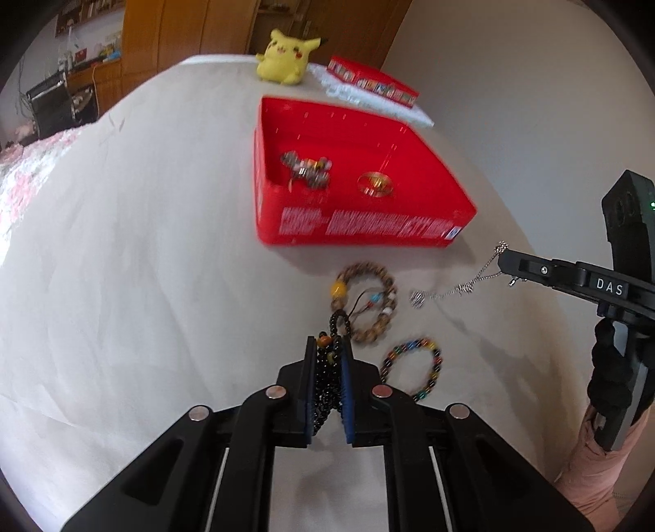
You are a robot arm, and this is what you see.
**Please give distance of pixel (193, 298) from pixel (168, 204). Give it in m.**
0.120 m

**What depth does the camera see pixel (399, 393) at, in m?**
0.077 m

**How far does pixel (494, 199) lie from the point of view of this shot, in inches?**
19.5 in

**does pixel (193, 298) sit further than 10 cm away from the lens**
yes

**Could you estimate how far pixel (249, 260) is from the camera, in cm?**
21.5 cm

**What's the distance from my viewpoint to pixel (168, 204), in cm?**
21.9 cm

